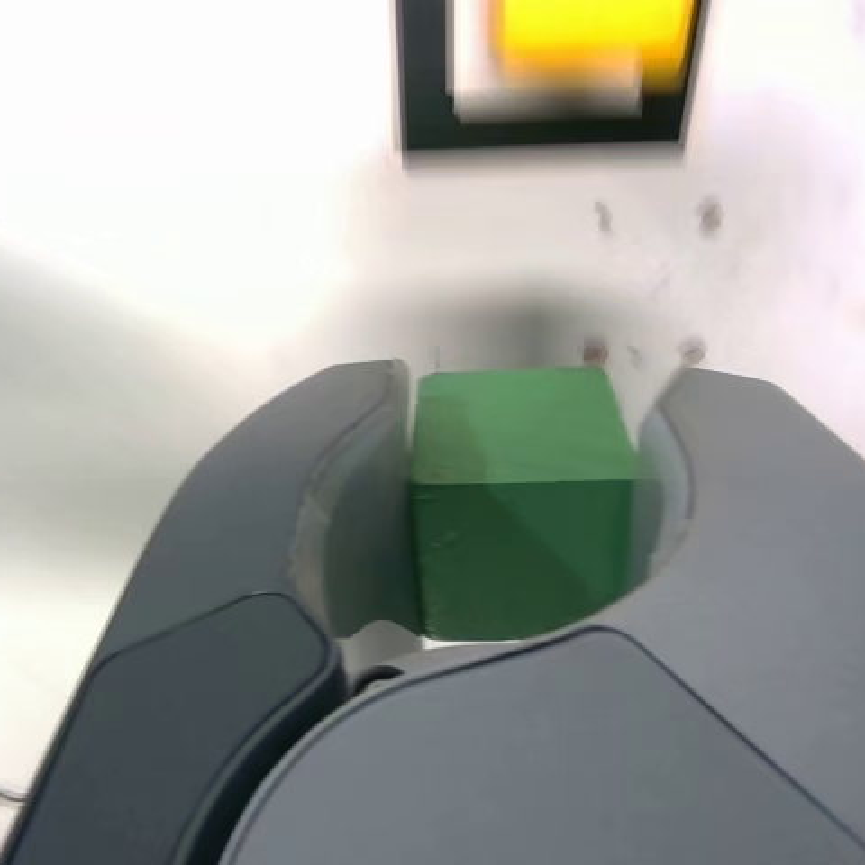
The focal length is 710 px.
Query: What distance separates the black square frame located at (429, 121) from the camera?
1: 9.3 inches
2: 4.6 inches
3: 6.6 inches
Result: 1
